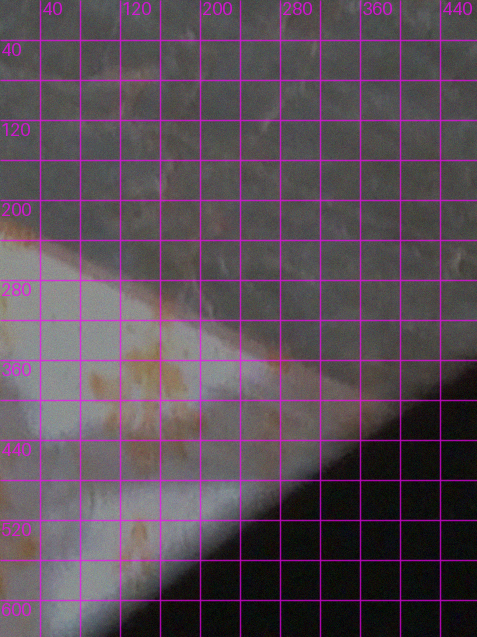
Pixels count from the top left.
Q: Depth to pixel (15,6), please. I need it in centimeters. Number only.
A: 22.4
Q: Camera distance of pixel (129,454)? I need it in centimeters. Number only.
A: 34.6
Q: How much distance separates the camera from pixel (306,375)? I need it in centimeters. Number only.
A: 42.1
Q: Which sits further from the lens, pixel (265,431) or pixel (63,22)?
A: pixel (265,431)
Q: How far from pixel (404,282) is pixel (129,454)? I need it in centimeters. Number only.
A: 11.7
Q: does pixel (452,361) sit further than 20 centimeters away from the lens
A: Yep.
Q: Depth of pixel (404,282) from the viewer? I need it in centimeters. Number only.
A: 34.1
